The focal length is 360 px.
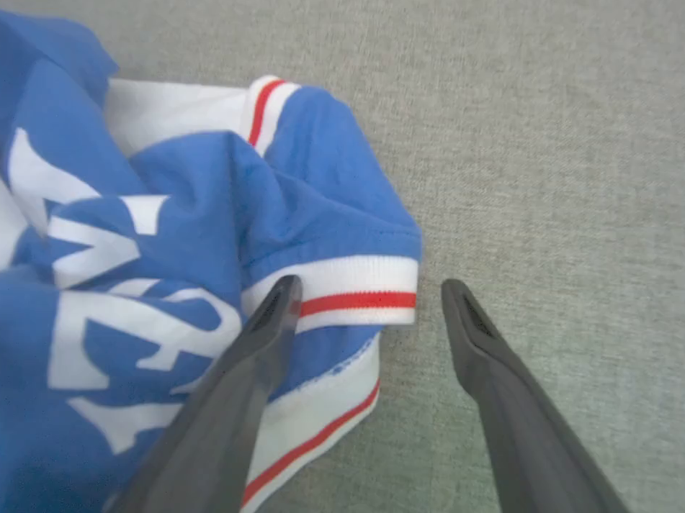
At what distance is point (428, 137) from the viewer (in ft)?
0.44

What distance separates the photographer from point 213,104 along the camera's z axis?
0.14 metres

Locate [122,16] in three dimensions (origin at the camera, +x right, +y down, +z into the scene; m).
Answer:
(-0.112, -0.122, 0.180)

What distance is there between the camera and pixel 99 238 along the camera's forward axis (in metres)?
0.10

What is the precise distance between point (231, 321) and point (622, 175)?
0.460ft

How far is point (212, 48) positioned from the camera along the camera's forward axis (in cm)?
16.3

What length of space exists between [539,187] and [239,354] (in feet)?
0.37

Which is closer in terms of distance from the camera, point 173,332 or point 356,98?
point 173,332

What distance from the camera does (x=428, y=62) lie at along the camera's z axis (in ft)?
0.47

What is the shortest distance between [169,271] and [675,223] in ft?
0.54

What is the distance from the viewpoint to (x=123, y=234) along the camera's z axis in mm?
101

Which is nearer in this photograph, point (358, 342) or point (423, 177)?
point (358, 342)

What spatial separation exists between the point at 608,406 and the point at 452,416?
47 mm

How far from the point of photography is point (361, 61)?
14.9cm

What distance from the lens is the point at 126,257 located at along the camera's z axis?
0.334 ft

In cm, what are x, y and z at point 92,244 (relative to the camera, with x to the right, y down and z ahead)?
(-6.9, -0.3, 10.1)

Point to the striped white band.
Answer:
(359, 291)
